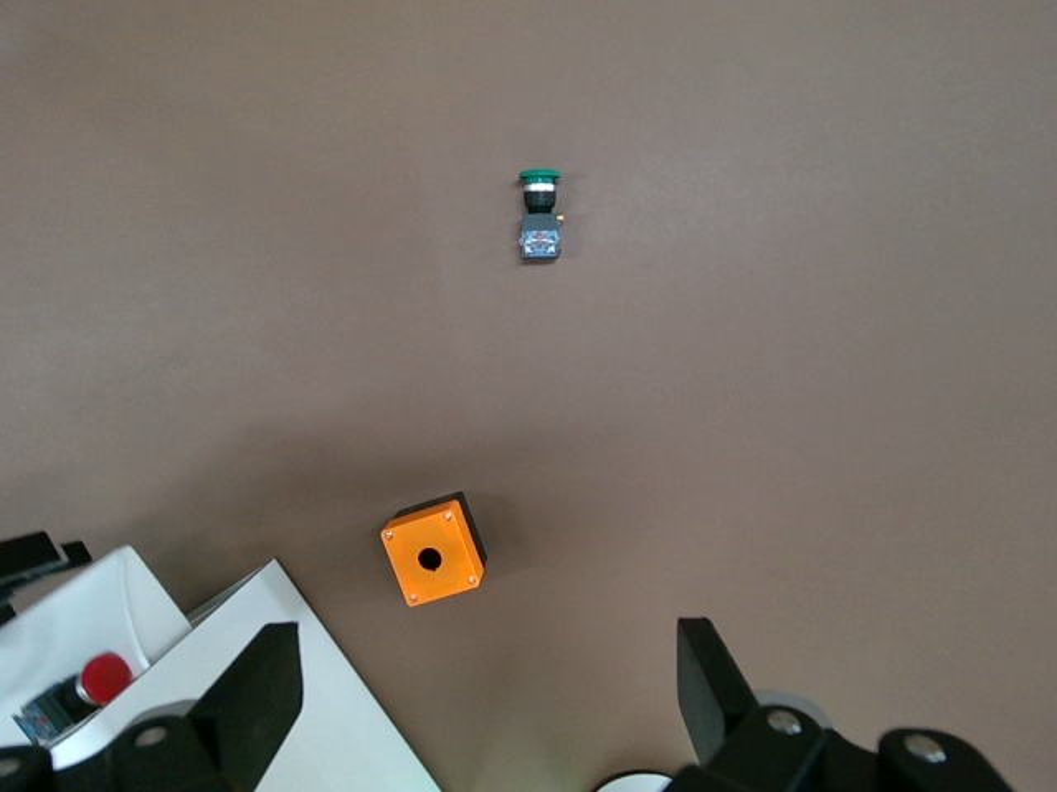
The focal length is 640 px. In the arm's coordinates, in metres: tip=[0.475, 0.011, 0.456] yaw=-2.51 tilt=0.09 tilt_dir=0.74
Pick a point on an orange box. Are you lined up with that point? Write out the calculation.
Orange box: pixel (431, 540)
Where the gripper would land: (557, 399)
Error right in the image: about -0.115 m
Error up in the image: about -0.124 m
Image right, in the arm's axes = (cos(yaw), sin(yaw)) = (cos(-2.51), sin(-2.51)) = (-0.807, -0.590)
Image up, in the arm's axes = (-sin(yaw), cos(yaw)) = (0.590, -0.807)
Move = error right * image right + error up * image up = -0.115 * (-0.807, -0.590) + (-0.124) * (0.590, -0.807) = (0.020, 0.168) m
Target = tip + move = (0.475, 0.011) + (0.020, 0.168) = (0.495, 0.179) m
Distance to move = sqrt(0.020^2 + 0.168^2) = 0.169 m
Lined up (within 0.02 m)? 0.169 >= 0.02, so no
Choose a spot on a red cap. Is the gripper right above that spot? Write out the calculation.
Red cap: pixel (108, 675)
Where the gripper would land: (557, 399)
Error right in the image: about -0.309 m
Error up in the image: about -0.167 m
Image right, in the arm's axes = (cos(yaw), sin(yaw)) = (cos(-2.51), sin(-2.51)) = (-0.807, -0.590)
Image up, in the arm's axes = (-sin(yaw), cos(yaw)) = (0.590, -0.807)
Move = error right * image right + error up * image up = -0.309 * (-0.807, -0.590) + (-0.167) * (0.590, -0.807) = (0.151, 0.317) m
Target = tip + move = (0.475, 0.011) + (0.151, 0.317) = (0.626, 0.328) m
Distance to move = sqrt(0.151^2 + 0.317^2) = 0.351 m
Lined up (within 0.02 m)? 0.351 >= 0.02, so no
